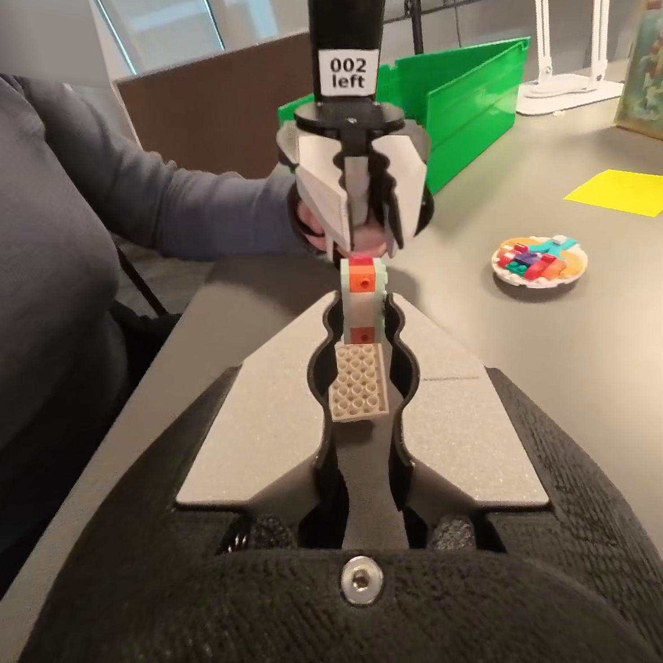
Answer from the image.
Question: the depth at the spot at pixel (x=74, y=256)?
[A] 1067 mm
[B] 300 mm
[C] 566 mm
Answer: [B]

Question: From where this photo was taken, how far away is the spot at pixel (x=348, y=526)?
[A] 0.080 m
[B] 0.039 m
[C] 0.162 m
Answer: [C]

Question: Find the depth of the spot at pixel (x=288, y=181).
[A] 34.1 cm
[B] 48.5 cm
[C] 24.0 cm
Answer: [A]

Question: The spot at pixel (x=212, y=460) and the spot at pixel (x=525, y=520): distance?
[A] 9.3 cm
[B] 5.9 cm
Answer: [B]

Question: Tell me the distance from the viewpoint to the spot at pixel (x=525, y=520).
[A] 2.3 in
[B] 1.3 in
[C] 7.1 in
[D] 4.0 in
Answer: [A]

